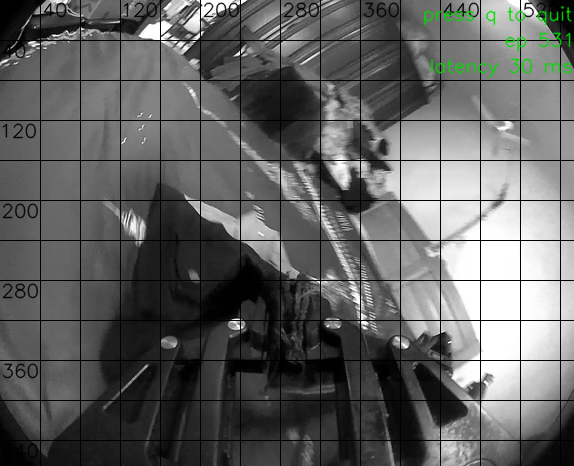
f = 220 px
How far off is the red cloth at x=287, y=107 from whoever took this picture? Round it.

1.3 m

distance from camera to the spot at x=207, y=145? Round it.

0.5 m

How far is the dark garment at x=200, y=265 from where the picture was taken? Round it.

0.3 m

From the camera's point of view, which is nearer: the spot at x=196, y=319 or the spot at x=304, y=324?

The spot at x=304, y=324

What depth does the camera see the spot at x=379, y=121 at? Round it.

2.0 m

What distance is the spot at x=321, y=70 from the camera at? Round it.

1.5 m

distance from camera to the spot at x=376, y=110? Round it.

1.9 m

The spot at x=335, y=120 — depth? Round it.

1.5 m

